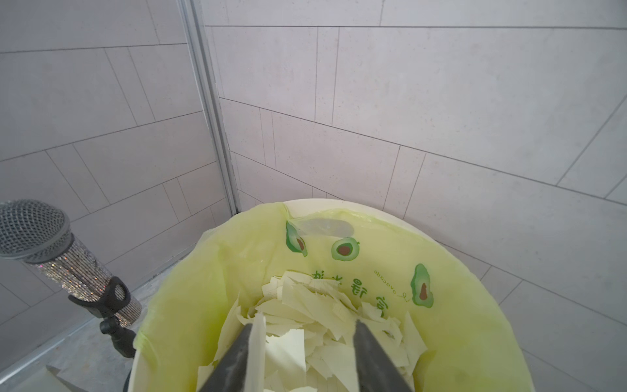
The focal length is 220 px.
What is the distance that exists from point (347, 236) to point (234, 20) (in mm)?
399

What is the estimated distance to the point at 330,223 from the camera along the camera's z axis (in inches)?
10.60

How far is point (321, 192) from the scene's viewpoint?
0.439 metres

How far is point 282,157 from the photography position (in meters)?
0.462

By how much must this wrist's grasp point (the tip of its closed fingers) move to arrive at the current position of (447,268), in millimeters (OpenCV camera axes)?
(131, 1, 105)

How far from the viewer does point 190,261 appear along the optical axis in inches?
7.55

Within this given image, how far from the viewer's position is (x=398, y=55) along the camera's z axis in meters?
0.265

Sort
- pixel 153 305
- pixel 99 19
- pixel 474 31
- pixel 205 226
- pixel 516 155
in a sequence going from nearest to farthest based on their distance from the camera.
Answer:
pixel 153 305 < pixel 474 31 < pixel 516 155 < pixel 99 19 < pixel 205 226

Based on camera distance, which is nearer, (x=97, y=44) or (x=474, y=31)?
(x=474, y=31)

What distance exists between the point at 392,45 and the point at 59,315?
0.769 meters

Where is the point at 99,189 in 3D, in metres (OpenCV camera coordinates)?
(-0.412, -0.036, 0.442)

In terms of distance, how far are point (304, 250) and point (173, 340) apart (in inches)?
6.77

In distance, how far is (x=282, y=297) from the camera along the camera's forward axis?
29.3 centimetres

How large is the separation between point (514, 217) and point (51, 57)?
2.285 feet

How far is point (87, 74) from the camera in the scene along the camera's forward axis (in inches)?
14.80

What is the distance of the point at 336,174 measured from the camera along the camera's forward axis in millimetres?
400

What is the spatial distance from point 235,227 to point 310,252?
0.118 m

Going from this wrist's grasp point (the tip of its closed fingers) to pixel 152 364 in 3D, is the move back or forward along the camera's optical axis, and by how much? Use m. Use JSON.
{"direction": "forward", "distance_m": 0.053}

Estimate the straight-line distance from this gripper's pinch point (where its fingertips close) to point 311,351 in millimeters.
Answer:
179

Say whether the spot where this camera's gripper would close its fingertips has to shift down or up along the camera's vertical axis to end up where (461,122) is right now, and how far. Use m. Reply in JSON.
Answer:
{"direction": "up", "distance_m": 0.145}

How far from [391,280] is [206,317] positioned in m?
0.203

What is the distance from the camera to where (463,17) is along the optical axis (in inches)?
8.65

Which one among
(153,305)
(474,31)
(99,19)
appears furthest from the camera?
(99,19)

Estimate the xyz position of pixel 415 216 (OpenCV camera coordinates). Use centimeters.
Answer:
(17.7, 1.3, 34.7)

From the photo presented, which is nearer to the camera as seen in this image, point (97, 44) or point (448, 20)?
point (448, 20)

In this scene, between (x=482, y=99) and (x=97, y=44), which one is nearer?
(x=482, y=99)

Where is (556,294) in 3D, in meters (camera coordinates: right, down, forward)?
(0.328, 0.104, 0.283)
